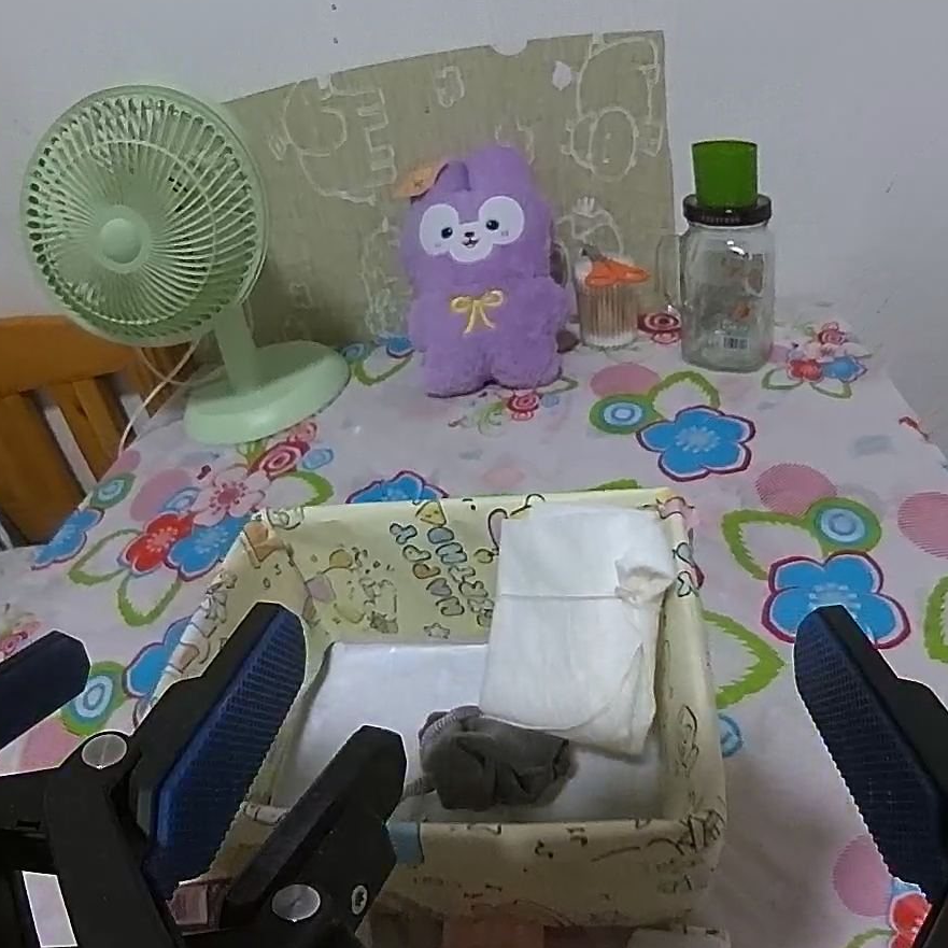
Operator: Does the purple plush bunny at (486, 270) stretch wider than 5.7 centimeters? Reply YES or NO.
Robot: YES.
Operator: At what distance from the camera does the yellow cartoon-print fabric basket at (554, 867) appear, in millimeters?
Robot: I'd estimate 160 millimeters.
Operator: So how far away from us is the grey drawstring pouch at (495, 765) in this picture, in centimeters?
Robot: Roughly 22.4 centimeters from the viewpoint.
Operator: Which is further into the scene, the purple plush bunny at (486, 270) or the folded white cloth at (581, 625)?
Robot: The purple plush bunny is more distant.
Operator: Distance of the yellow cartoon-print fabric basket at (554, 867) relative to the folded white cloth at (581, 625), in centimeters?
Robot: Roughly 8.9 centimeters.
